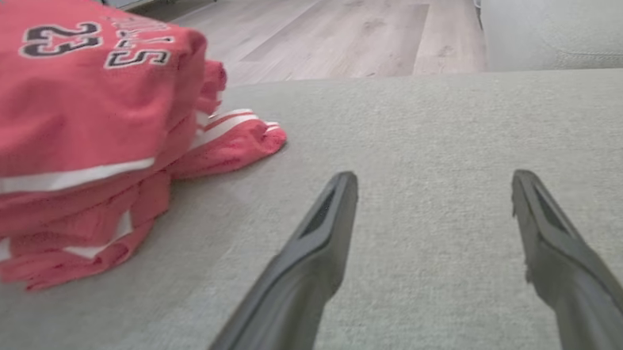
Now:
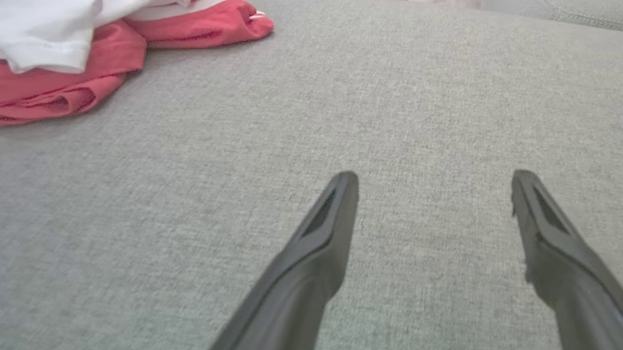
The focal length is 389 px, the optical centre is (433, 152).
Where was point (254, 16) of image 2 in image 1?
[267, 130]
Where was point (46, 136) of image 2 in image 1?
[85, 294]
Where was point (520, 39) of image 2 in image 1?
[526, 105]
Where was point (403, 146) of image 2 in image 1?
[422, 255]
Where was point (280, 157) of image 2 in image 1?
hidden
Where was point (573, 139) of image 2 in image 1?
[594, 217]
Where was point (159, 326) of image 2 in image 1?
out of view
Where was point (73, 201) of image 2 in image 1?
out of view
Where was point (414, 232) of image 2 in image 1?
out of view
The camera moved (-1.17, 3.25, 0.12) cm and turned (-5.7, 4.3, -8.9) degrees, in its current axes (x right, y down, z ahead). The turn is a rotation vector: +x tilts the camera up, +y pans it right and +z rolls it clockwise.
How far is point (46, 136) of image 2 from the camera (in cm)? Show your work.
Match in image 1: (85, 294)
Lens distortion: too large to triangulate
Depth ~ 17.8 cm
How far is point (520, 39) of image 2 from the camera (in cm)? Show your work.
Match in image 1: (526, 105)
Lens distortion: small
With the camera's turn undone = (526, 105) rotated by (5.7, -4.3, 8.9) degrees = (506, 79)
Disparity in y = 79 - 39 = 40 px
Pixels from centre = 79 - 152 = -73 px
Depth = (focal length * move down - pixels from centre * move ahead) / disparity = (389 * 3.25 - (-73) * 0.12) / 40 = (1264.25 - (-8.76)) / 40 = 1273.01 / 40 = 31.8 cm
